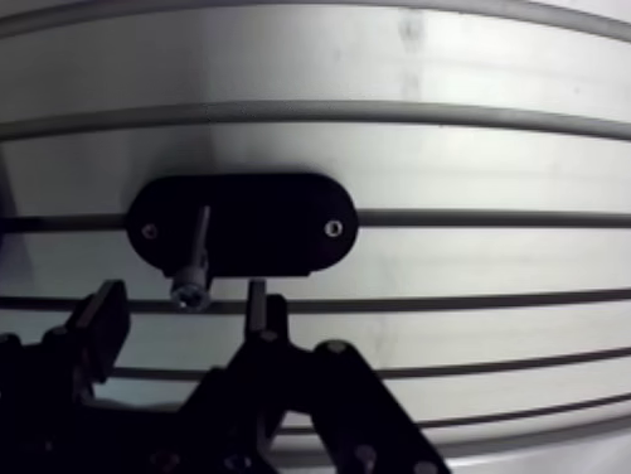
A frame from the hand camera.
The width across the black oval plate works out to five centimetres.
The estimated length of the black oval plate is ten centimetres.
